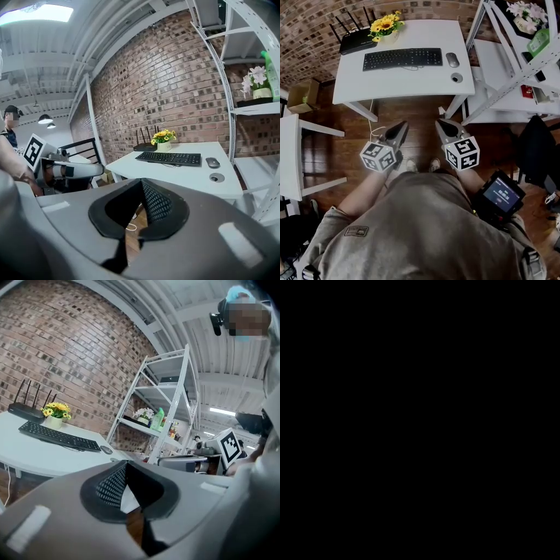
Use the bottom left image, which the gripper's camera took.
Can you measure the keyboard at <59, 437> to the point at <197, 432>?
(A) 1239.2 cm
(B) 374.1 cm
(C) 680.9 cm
C
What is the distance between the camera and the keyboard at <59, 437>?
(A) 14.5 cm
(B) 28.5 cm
B
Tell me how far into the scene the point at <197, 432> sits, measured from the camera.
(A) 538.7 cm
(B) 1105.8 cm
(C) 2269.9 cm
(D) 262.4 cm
A
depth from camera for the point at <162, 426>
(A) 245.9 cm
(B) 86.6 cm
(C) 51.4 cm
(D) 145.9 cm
B
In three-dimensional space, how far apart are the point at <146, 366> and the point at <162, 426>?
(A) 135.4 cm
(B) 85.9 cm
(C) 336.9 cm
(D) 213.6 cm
B
